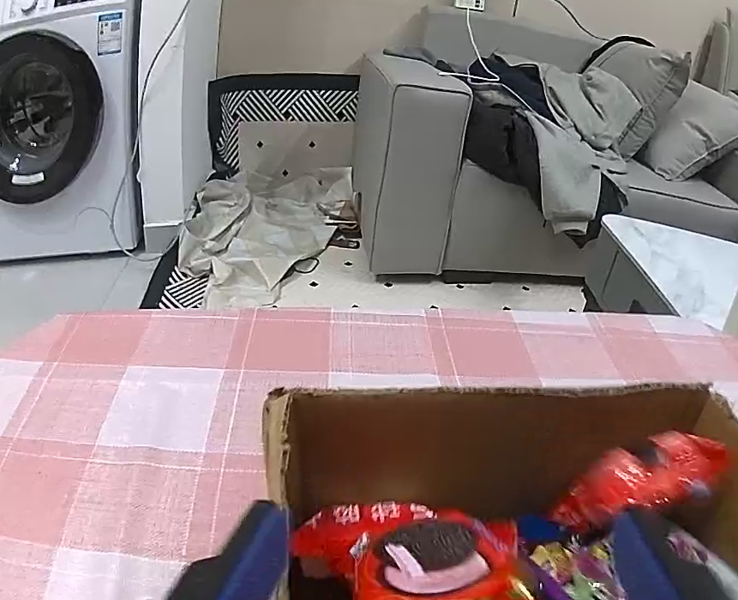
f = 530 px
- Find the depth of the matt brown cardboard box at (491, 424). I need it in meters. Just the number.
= 0.25
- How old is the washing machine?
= I can't tell its age from a photo.
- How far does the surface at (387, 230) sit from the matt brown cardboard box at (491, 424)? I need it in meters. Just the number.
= 1.42
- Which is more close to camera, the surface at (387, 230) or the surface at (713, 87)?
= surface at (387, 230)
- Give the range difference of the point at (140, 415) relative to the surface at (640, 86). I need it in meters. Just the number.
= -1.35
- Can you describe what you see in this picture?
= I see an open cardboard box holding colourful packaged items on a pink and white checked cloth, with a grey sofa piled with clothes and a front-loading washing machine in the background.
